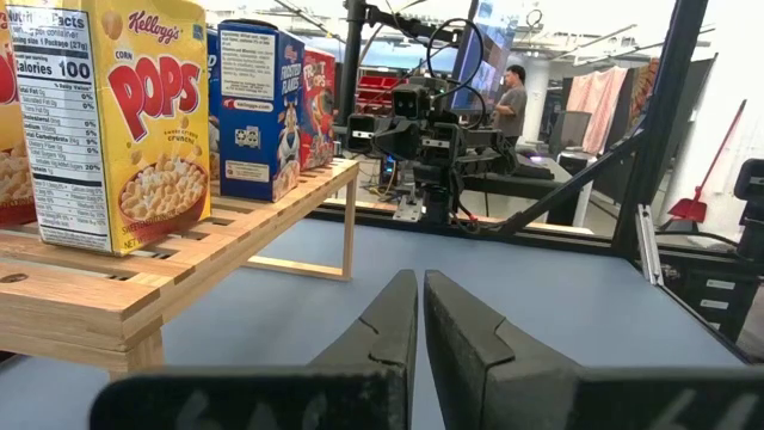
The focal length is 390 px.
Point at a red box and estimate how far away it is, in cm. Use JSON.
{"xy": [316, 133], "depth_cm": 38.6}
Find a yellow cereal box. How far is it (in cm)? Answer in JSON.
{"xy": [112, 53], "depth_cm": 15.5}
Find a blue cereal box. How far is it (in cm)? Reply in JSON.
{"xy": [260, 51], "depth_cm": 25.3}
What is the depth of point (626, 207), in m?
0.699
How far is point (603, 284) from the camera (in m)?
0.598
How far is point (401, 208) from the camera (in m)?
0.822
